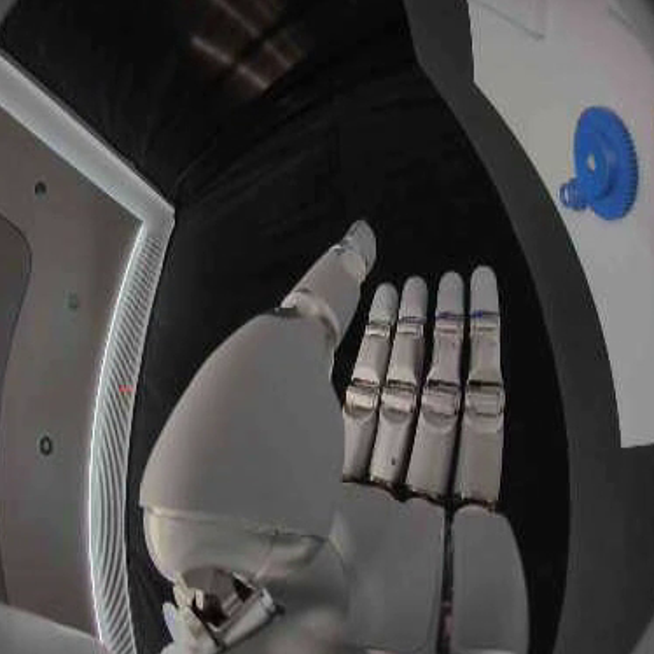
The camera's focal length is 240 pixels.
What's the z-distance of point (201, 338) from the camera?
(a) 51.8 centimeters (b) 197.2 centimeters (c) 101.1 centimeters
c
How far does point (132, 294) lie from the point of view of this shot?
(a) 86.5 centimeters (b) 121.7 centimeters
b
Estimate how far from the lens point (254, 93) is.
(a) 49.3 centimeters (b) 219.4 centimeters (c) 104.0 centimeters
c
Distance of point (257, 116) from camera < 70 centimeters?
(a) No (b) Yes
a
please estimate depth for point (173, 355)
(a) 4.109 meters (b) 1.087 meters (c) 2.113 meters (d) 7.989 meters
b
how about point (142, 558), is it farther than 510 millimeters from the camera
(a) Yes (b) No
a
